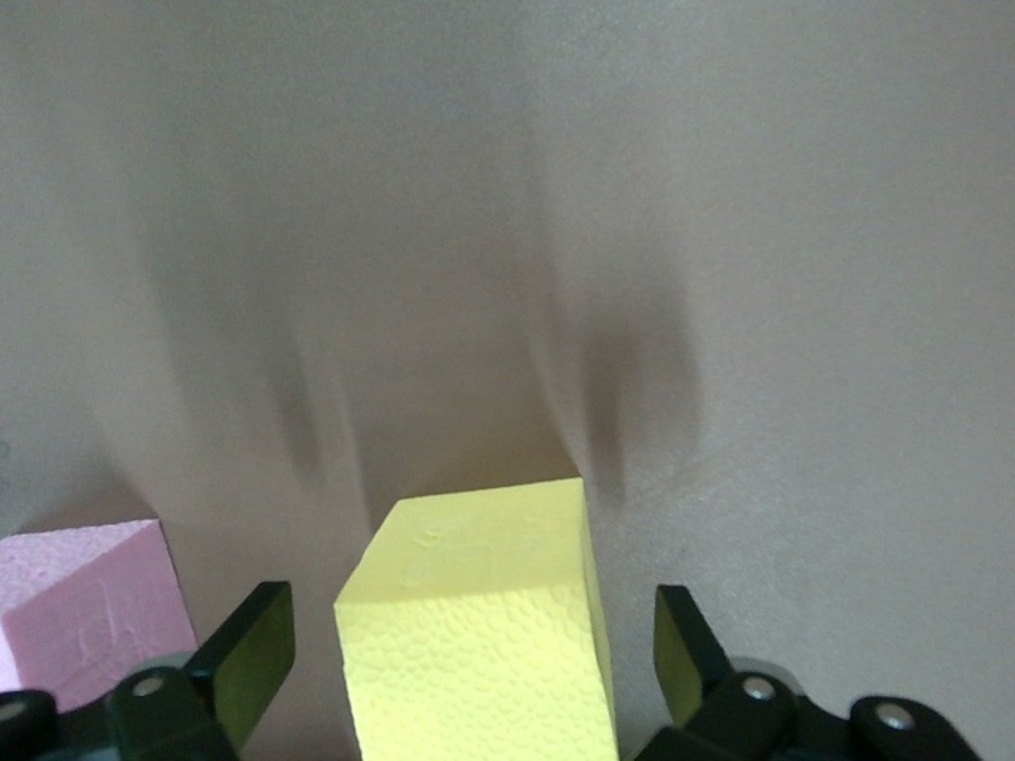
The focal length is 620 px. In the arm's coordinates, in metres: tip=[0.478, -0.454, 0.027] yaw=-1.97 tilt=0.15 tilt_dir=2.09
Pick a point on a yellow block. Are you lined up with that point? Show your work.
Yellow block: at (476, 627)
Spot straight below the gripper: (473, 619)
Gap right in the picture ~ 0.005 m
Gap up in the picture ~ 0.017 m
Picture right, in the arm's axes = (cos(yaw), sin(yaw)) = (cos(-1.97), sin(-1.97)) = (-0.389, -0.921)
Picture up, in the arm's axes = (-sin(yaw), cos(yaw)) = (0.921, -0.389)
Move = gap right * picture right + gap up * picture up = 0.005 * (-0.389, -0.921) + 0.017 * (0.921, -0.389) = (0.014, -0.011) m
Goal = tip + move = (0.478, -0.454) + (0.014, -0.011) = (0.492, -0.465) m
Length of the move = sqrt(0.014**2 + (-0.011)**2) = 0.018 m
Lined up (within 0.02 m)? 0.018 < 0.02, so yes
